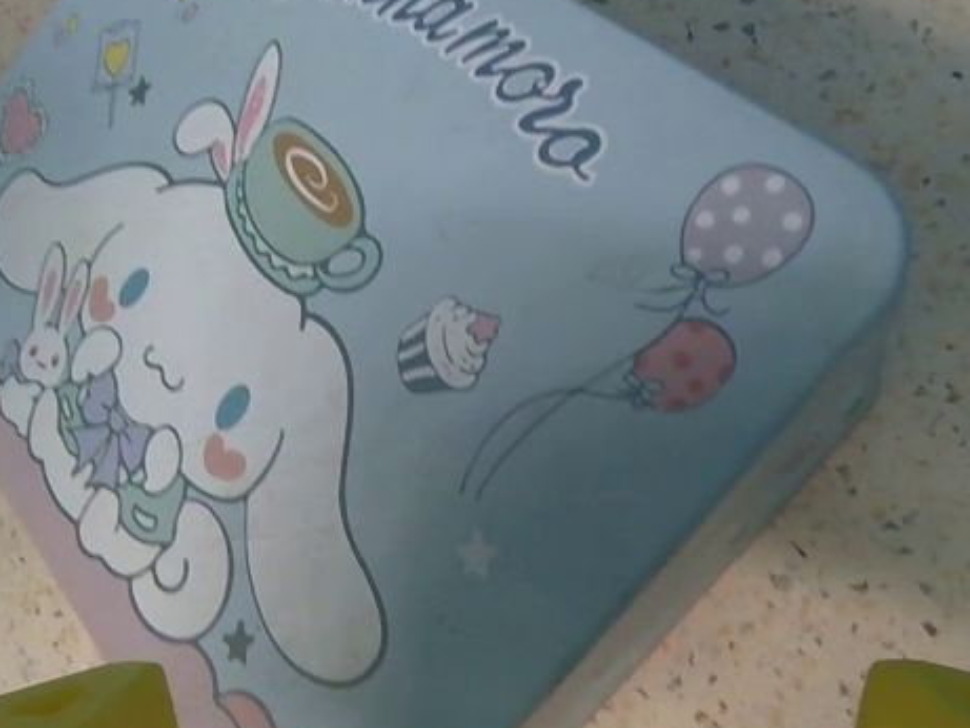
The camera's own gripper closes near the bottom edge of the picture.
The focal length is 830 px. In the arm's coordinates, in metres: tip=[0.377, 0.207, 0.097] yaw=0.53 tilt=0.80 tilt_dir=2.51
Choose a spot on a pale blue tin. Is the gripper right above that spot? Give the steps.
Pale blue tin: at (417, 369)
Where the gripper would land: (548, 695)
Gap right in the image ≈ -0.018 m
Gap up in the image ≈ 0.044 m
Image right, in the arm's axes = (cos(yaw), sin(yaw)) = (cos(0.53), sin(0.53)) = (0.863, 0.506)
Image up, in the arm's axes = (-sin(yaw), cos(yaw)) = (-0.506, 0.863)
Move = gap right × image right + gap up × image up = -0.018 × (0.863, 0.506) + 0.044 × (-0.506, 0.863) = (-0.038, 0.029) m
Goal = tip + move = (0.377, 0.207) + (-0.038, 0.029) = (0.339, 0.236) m
Length of the move = √((-0.038)² + 0.029²) = 0.048 m
Lined up (within 0.02 m)? 0.048 ≥ 0.02, so no
